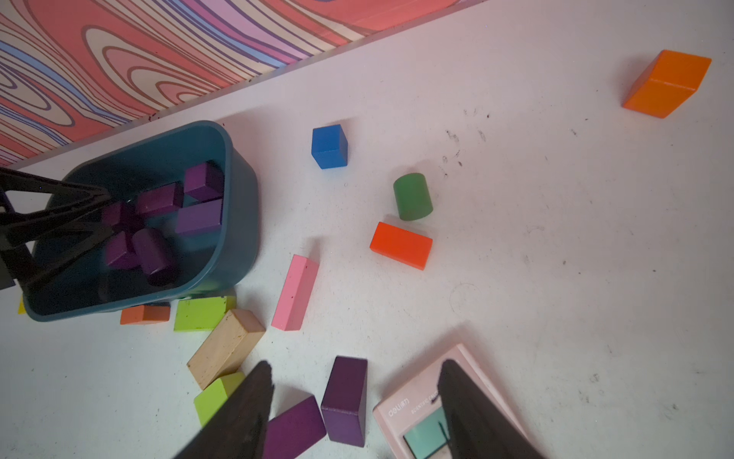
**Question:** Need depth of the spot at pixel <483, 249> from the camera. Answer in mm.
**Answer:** 222

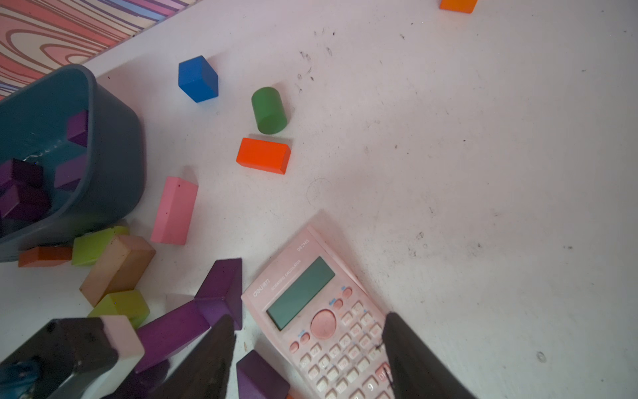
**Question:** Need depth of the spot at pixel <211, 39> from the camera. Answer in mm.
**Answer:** 293

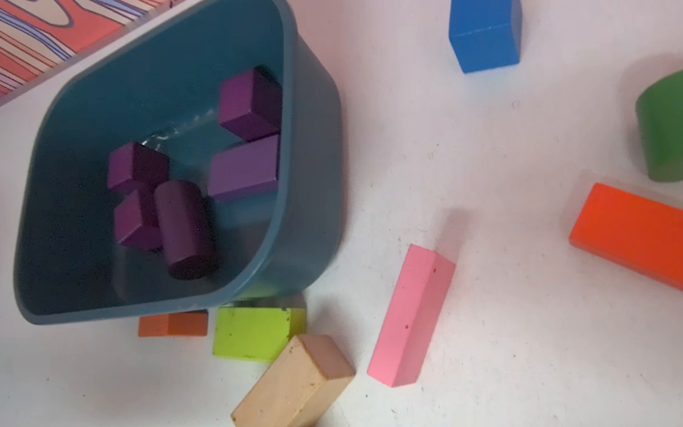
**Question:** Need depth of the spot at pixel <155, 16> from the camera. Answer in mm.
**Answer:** 470

